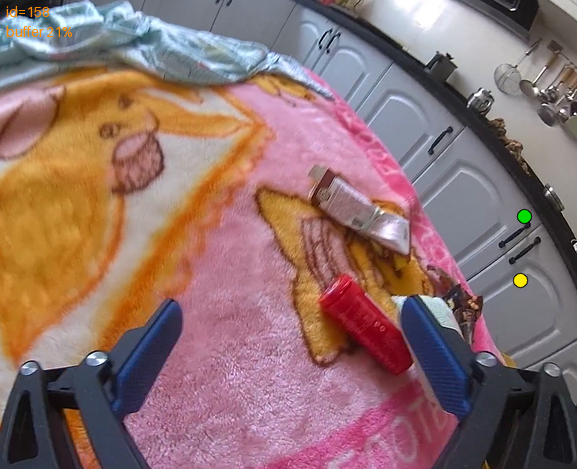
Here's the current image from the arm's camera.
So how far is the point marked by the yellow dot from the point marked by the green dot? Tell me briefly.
I'd say 0.196 m.
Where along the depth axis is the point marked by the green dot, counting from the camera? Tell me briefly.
It's 0.590 m away.
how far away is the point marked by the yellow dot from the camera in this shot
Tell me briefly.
About 0.613 m.
